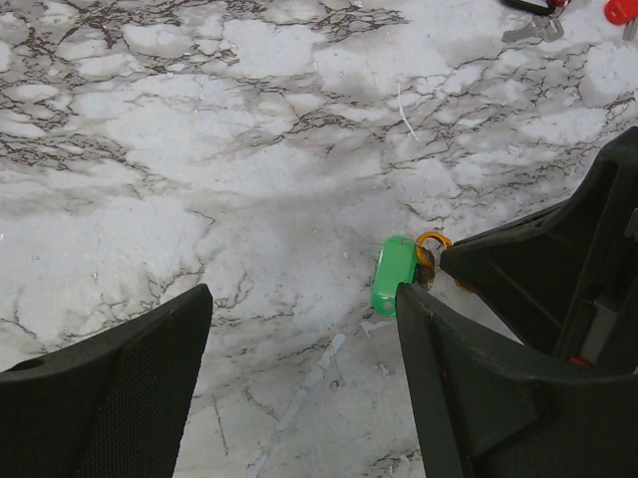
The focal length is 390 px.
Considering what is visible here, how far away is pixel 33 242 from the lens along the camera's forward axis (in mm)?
204

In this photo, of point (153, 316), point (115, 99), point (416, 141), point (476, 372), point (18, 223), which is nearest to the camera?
point (476, 372)

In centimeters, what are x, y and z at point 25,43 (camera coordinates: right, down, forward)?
(-16.9, -11.5, 22.1)

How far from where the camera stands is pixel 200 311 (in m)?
0.134

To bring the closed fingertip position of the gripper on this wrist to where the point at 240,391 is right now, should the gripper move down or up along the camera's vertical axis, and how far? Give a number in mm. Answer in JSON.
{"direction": "down", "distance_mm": 61}

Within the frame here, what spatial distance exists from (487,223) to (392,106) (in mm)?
99

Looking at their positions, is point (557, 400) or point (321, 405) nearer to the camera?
point (557, 400)

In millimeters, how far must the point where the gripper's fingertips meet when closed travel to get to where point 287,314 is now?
77

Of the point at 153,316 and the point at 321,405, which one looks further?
the point at 321,405

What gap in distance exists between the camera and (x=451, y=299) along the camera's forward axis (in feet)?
0.792

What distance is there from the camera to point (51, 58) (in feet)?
0.727

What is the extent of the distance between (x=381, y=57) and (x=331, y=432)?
237mm

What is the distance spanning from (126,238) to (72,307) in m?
0.044

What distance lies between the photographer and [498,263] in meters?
0.188

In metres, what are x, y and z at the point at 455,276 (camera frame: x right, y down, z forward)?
(0.074, 0.018, 0.219)

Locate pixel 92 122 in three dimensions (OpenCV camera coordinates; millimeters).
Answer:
(-131, -69, 220)

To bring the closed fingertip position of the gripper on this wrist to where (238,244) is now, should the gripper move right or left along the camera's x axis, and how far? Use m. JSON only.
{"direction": "left", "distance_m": 0.041}

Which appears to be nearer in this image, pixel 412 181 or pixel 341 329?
pixel 341 329

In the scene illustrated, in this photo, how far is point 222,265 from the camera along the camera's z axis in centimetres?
22.0

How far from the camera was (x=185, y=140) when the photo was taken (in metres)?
0.228

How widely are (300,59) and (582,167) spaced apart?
0.211m

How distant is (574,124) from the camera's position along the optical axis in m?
0.281

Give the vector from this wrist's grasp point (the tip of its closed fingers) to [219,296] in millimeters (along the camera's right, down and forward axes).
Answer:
(-50, 10, 68)

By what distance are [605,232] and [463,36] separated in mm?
209

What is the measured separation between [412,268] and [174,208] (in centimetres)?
14.1

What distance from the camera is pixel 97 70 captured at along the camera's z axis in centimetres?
22.5

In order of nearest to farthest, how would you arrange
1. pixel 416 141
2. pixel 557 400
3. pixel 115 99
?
pixel 557 400 < pixel 115 99 < pixel 416 141
